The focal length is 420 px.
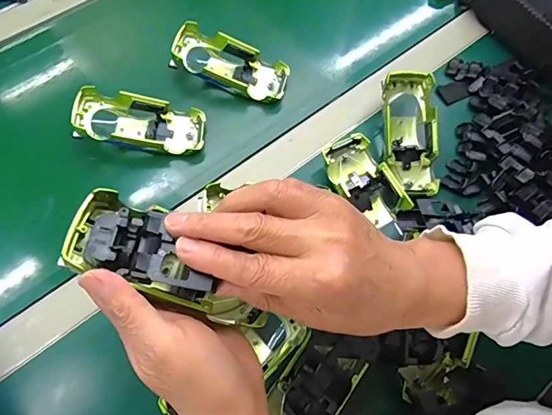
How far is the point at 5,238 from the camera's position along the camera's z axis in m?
0.407

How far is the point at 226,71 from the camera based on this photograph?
486mm

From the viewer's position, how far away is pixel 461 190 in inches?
17.40

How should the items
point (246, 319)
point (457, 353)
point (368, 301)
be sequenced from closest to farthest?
point (368, 301) < point (246, 319) < point (457, 353)

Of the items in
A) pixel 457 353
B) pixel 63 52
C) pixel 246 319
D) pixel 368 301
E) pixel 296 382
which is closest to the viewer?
pixel 368 301

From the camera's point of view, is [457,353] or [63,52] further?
[63,52]

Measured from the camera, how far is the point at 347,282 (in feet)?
0.719

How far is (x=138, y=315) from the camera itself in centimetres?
22.6

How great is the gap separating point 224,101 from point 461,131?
27.2 centimetres

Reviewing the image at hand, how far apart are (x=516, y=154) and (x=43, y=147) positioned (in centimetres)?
50.5

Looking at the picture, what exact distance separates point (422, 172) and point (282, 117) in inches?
6.58

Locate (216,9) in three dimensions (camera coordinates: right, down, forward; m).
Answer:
(-0.081, -0.268, 0.552)

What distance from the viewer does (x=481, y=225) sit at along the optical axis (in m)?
0.316

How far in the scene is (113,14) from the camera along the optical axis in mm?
518

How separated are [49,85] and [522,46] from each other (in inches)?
22.28

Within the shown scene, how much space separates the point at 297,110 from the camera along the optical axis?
488 millimetres

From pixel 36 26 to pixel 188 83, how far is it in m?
0.210

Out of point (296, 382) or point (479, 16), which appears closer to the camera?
point (296, 382)

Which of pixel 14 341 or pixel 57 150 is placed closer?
pixel 14 341

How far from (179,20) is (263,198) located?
0.405 meters

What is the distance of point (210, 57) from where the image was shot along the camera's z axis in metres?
0.487

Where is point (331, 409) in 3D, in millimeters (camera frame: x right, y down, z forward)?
(42, 154, 327)

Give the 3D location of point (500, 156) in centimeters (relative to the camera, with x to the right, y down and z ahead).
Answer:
(23.6, -5.4, 44.9)
